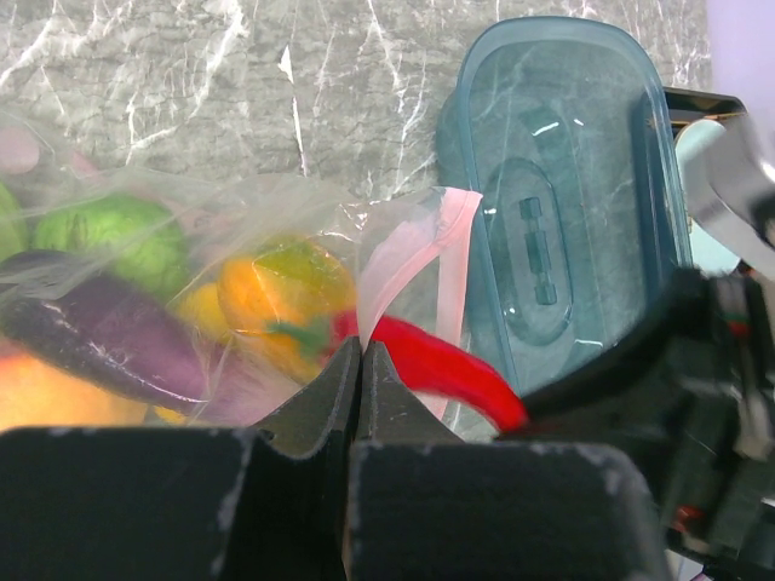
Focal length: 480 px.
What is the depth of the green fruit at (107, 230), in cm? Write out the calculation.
Physical span ≈ 7.7 cm
Edges: (59, 210), (186, 263)
Apparent span = √((186 - 59)² + (263 - 210)²) = 138 px
Distance from the camera = focal length × physical span / apparent span = 480 × 7.7 / 138 = 26.8 cm
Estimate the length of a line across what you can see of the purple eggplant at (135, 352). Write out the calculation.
Physical span ≈ 4.7 cm
Edges: (117, 391), (159, 305)
Apparent span = √((159 - 117)² + (391 - 305)²) = 96 px
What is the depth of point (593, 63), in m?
0.474
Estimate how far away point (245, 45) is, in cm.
32.9
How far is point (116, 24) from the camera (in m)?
0.290
